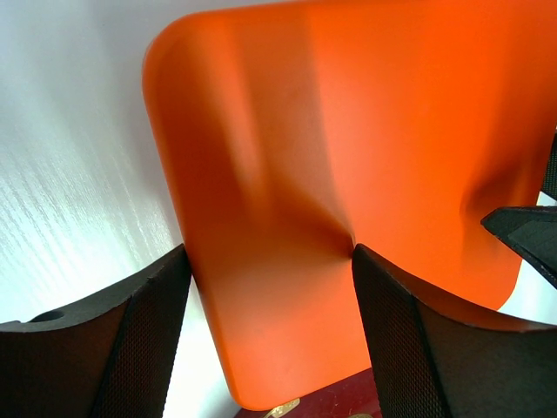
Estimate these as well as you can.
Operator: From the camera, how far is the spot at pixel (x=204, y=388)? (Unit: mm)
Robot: 240 mm.
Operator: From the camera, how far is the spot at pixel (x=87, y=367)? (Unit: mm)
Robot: 67 mm.
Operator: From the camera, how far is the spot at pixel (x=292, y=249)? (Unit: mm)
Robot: 136 mm.
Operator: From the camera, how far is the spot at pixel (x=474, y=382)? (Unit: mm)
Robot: 61 mm.
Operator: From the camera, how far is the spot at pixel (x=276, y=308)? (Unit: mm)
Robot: 144 mm.
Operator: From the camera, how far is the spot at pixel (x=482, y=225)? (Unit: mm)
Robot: 173 mm.
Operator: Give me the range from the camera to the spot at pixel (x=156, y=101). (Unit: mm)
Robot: 101 mm.
